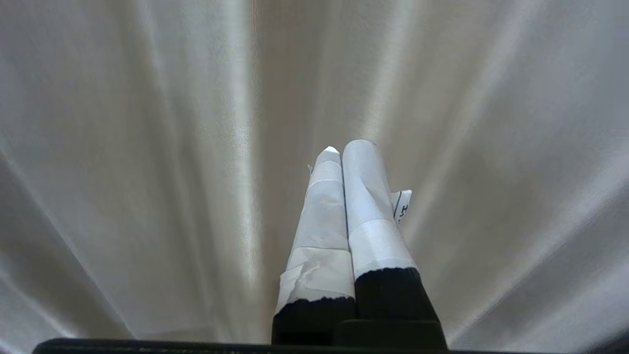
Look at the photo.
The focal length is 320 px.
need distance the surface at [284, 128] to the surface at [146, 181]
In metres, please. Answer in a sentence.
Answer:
The direct distance between the surface at [284, 128] and the surface at [146, 181] works out to 0.158 meters.
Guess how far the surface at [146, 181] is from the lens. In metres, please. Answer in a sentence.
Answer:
The estimated depth of the surface at [146, 181] from the camera is 0.323 meters.
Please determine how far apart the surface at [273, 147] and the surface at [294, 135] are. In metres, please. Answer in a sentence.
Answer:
The 3D distance between the surface at [273, 147] and the surface at [294, 135] comes to 0.024 meters.
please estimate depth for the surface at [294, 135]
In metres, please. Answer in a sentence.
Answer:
In camera coordinates, the surface at [294, 135] has a depth of 0.294 meters.
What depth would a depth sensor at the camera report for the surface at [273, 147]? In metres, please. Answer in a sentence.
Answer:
The surface at [273, 147] is at a depth of 0.302 meters.
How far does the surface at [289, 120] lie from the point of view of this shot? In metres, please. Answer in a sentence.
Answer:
In this image, the depth of the surface at [289, 120] is roughly 0.284 meters.
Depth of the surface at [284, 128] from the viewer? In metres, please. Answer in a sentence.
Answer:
From the viewpoint of this photo, the surface at [284, 128] is 0.289 meters away.
